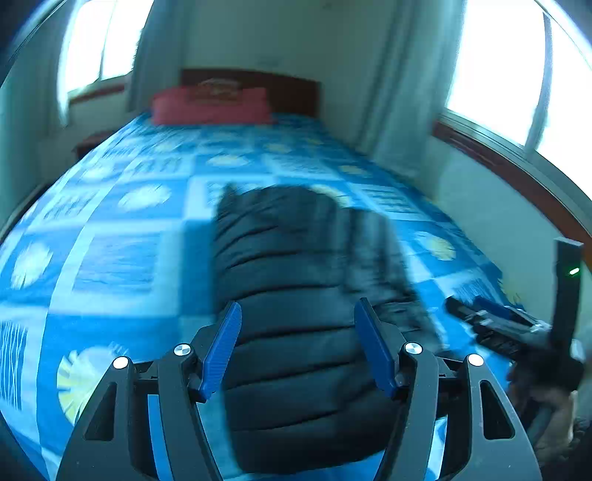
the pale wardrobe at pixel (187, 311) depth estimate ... can't see any pale wardrobe
pixel of the blue patterned bed ... (121, 259)
